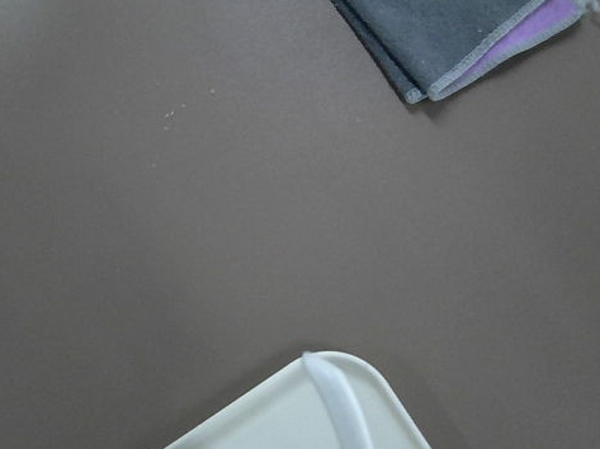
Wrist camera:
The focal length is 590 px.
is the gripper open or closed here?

can't tell, no jaws clearly visible

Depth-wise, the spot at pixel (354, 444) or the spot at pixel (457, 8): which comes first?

The spot at pixel (354, 444)

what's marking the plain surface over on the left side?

a few small pale specks

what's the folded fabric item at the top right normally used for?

It looks like a cleaning cloth, normally used for wiping surfaces.

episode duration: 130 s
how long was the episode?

130 s

